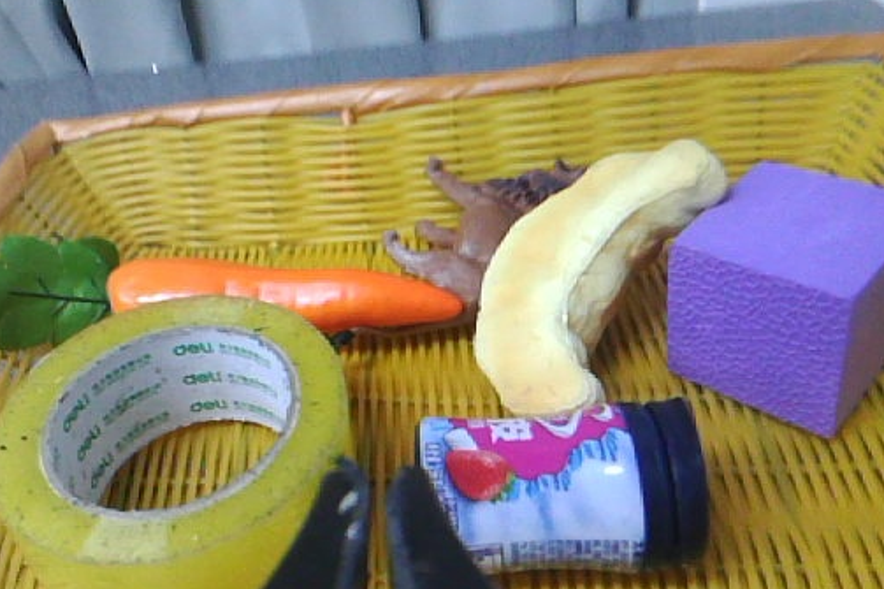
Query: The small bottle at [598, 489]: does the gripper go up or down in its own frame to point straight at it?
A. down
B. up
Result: A. down
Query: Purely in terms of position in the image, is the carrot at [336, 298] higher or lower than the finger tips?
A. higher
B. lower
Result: A. higher
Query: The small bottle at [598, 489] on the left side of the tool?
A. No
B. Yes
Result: A. No
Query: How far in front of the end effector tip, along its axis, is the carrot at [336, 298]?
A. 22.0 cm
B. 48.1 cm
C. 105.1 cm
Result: A. 22.0 cm
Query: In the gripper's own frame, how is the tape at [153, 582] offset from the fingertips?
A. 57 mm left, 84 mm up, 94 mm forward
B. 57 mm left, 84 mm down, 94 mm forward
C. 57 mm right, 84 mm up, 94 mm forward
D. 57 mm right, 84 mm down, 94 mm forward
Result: B. 57 mm left, 84 mm down, 94 mm forward
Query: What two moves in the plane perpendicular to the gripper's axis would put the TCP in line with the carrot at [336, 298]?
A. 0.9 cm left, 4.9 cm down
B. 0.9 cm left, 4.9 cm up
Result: A. 0.9 cm left, 4.9 cm down
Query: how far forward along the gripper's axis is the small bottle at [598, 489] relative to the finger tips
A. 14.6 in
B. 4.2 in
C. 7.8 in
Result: B. 4.2 in
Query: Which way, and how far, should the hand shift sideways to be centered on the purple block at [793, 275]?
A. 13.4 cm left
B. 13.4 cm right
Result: B. 13.4 cm right
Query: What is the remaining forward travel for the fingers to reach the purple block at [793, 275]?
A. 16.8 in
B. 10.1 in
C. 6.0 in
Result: C. 6.0 in
